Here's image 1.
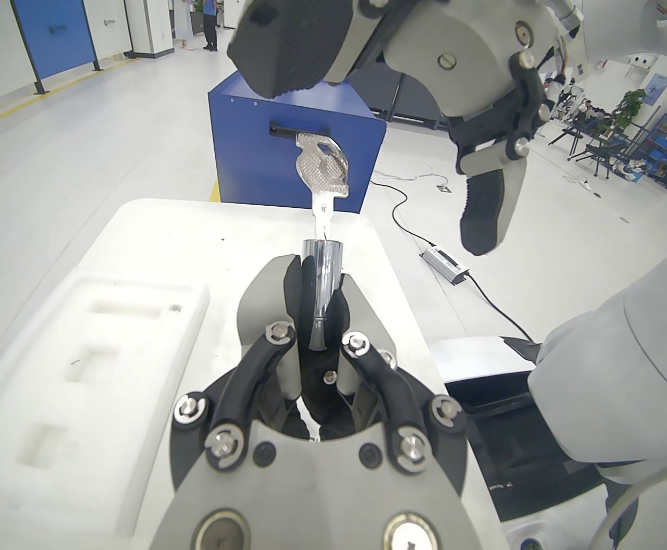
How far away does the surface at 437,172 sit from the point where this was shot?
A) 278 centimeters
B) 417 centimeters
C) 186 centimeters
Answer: A)
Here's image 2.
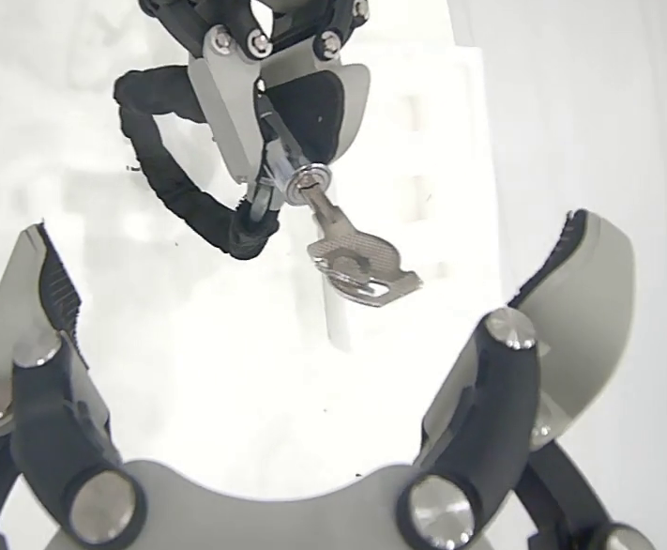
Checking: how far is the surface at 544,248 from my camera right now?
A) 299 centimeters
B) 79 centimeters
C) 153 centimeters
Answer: C)
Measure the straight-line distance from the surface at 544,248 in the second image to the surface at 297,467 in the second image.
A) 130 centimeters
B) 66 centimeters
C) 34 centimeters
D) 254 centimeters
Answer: A)
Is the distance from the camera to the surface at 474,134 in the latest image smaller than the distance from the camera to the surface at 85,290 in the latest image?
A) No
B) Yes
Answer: A)
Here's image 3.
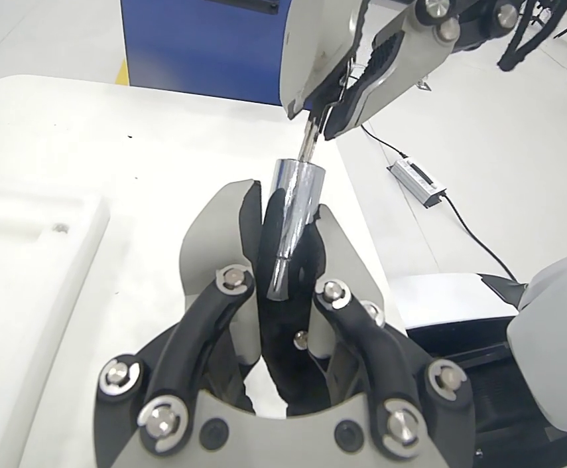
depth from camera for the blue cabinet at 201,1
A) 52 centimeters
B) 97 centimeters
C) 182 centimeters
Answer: A)
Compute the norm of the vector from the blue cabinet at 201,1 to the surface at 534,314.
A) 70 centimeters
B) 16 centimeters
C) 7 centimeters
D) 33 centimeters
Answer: A)
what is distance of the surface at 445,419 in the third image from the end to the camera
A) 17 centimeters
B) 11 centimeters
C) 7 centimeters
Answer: C)
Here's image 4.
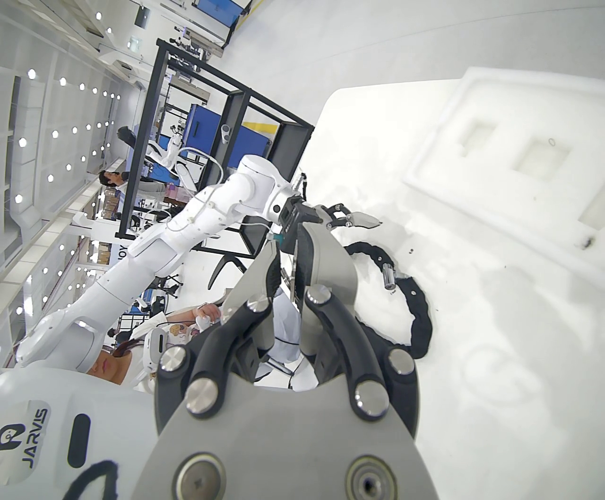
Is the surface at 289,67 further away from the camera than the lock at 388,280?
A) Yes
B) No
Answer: A)
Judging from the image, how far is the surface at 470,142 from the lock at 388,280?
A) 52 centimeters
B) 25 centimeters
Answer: B)
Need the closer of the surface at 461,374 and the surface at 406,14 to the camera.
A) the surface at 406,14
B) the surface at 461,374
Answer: B)
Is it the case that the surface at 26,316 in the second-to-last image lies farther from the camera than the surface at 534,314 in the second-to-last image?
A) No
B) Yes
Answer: A)
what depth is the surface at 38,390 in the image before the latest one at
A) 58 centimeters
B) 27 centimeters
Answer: B)
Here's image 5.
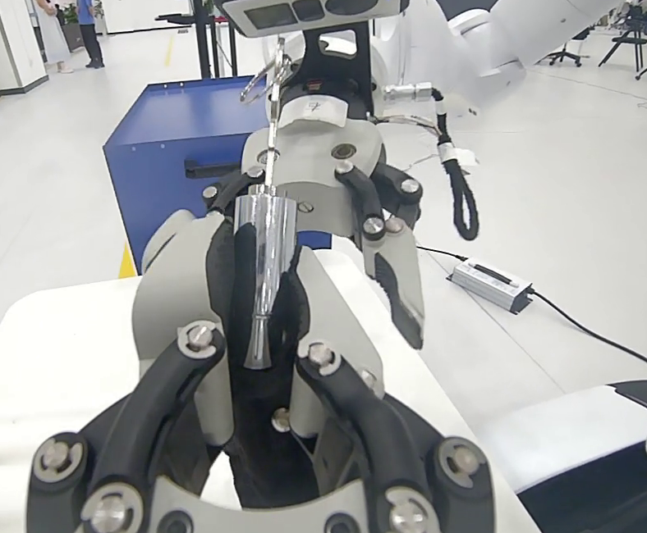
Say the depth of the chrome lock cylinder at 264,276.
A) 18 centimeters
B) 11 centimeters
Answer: B)
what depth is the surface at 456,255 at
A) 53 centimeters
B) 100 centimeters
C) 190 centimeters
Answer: C)
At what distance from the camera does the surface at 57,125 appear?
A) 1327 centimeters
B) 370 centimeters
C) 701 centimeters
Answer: B)
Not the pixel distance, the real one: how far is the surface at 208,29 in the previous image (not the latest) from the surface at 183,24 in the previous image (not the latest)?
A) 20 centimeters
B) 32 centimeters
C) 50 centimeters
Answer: C)
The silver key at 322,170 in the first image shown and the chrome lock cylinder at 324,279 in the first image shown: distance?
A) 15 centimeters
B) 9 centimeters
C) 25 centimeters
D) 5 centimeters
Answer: D)
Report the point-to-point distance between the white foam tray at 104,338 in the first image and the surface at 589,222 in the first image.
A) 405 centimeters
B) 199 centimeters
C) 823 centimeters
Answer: A)
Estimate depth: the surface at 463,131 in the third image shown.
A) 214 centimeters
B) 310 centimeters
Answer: A)
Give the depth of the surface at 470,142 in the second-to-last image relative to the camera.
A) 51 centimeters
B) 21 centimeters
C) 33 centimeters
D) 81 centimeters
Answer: C)
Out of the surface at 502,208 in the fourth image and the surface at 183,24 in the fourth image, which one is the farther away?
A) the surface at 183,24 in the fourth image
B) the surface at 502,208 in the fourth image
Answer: A)
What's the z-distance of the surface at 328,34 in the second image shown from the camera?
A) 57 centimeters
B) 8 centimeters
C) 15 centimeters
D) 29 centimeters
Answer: C)
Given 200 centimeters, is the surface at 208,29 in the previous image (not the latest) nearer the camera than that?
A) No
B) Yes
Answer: A)
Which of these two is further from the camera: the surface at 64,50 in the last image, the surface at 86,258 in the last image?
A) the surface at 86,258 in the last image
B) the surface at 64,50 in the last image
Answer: B)
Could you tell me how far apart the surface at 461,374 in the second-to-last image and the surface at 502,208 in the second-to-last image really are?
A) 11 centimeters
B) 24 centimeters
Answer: B)
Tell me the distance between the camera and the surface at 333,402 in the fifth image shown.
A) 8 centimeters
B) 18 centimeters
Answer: A)
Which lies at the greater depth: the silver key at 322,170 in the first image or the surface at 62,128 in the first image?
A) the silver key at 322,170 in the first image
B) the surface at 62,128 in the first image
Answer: B)
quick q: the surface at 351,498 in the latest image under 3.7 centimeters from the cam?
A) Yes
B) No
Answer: B)
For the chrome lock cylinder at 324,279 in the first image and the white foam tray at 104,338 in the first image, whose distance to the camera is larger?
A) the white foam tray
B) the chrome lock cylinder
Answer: A)
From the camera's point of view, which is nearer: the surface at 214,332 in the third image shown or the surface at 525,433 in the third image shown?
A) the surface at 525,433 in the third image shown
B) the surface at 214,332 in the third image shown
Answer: B)
